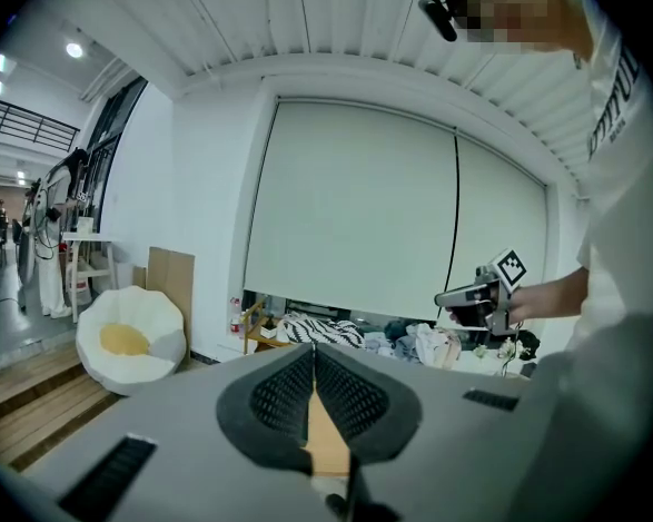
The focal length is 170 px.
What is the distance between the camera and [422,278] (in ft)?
4.39

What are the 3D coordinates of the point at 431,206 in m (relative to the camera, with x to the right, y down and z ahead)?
(0.901, -0.467, 1.295)

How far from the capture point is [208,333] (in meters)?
1.18

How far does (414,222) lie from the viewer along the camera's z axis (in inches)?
51.41

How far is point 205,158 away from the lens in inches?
42.46

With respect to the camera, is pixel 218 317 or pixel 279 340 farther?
pixel 218 317

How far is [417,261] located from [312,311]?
125.7cm

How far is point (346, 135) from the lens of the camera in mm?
1257

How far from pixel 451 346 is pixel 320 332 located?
3.777 feet

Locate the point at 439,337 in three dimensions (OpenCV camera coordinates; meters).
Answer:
(0.972, 0.646, 1.218)

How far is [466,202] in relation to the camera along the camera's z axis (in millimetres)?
1288

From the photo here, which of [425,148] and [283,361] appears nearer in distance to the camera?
[283,361]

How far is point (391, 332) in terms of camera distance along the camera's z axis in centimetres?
164.2

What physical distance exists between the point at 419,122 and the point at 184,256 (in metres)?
2.46

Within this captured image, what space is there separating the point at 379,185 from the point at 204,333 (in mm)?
1953

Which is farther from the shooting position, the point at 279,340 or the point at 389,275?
the point at 389,275

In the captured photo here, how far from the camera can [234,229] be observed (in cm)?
111.8

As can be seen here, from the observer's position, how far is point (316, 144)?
126.5cm

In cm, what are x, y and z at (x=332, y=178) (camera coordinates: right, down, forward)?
(5.1, -67.0, 128.7)

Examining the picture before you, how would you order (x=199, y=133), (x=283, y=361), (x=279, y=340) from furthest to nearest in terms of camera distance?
(x=199, y=133), (x=279, y=340), (x=283, y=361)

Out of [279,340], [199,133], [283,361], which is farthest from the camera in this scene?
[199,133]

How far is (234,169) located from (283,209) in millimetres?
499

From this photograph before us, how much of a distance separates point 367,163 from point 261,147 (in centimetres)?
90.6
